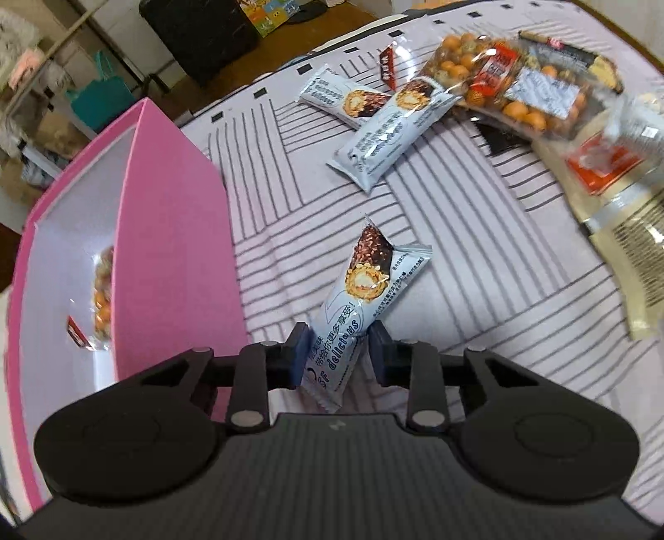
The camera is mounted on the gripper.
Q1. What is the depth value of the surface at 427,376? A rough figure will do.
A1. 3 inches.

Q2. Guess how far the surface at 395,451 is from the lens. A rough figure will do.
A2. 2 inches.

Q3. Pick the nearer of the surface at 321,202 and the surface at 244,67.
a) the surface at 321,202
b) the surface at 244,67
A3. a

